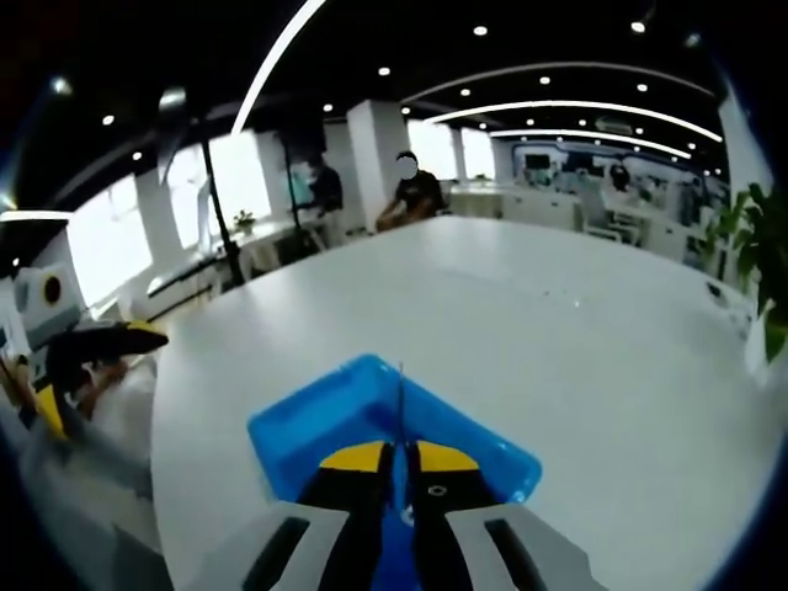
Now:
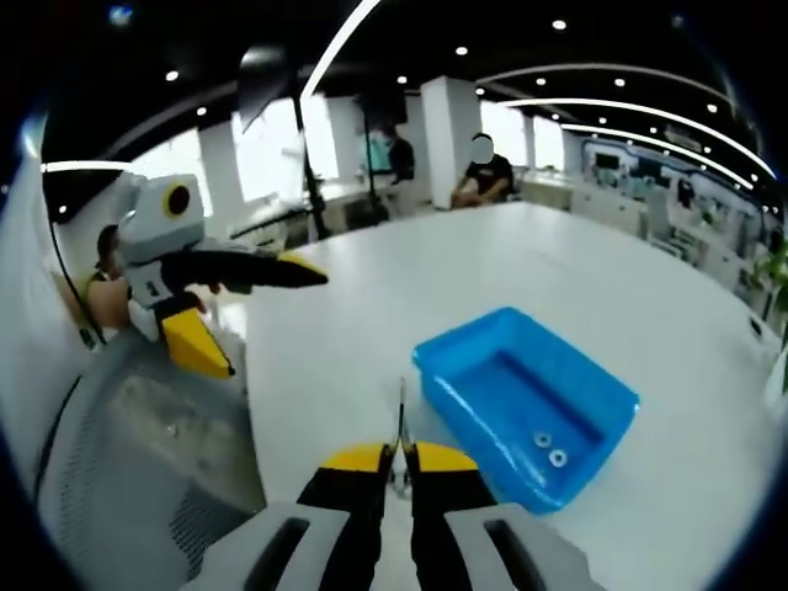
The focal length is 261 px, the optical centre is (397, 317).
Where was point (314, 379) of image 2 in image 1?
[199, 446]
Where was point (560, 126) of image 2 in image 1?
[489, 134]
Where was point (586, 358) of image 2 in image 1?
[461, 415]
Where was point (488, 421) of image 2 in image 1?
hidden
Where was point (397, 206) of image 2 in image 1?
[325, 238]
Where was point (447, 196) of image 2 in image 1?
[374, 221]
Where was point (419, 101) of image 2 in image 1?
[345, 128]
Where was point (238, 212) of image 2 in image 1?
[176, 259]
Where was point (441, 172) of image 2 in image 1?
[371, 197]
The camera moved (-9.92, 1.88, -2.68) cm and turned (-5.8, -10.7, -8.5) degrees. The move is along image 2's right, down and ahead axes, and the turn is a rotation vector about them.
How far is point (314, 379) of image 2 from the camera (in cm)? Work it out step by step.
In image 1: (199, 446)
Lens distortion: too large to triangulate
Depth by eye ≈ 27.2 cm
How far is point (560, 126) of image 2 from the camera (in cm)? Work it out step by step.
In image 1: (489, 134)
Lens distortion: too large to triangulate
Depth by eye ≈ 401.2 cm
